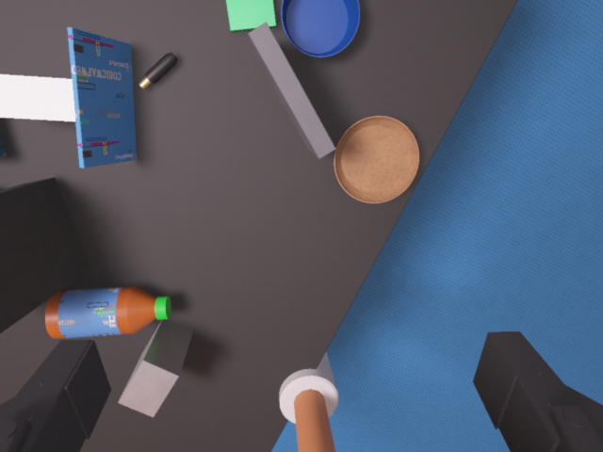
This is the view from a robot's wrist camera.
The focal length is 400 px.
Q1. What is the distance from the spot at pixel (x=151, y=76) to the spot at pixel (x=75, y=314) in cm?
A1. ~30.2 cm

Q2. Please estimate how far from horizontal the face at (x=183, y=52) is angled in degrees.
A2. ~0°

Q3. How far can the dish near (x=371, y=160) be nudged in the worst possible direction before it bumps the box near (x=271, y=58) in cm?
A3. ~1.6 cm

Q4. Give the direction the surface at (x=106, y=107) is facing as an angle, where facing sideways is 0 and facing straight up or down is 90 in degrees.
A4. ~19°

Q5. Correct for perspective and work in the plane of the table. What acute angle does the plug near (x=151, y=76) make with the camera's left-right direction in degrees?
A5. ~40°

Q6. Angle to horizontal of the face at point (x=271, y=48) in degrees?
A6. ~0°

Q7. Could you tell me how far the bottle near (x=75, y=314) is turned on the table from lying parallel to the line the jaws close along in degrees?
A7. ~1°

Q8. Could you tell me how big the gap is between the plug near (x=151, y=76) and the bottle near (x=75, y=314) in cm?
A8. ~24.9 cm

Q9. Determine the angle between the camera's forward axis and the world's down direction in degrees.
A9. ~17°

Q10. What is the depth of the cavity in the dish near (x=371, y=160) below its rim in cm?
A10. ~1.5 cm

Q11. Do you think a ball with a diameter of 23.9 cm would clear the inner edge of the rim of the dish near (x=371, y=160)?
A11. no

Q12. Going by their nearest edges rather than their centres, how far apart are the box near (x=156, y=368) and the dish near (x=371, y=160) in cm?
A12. ~29.3 cm

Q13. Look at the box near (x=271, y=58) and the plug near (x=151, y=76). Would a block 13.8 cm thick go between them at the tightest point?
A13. no

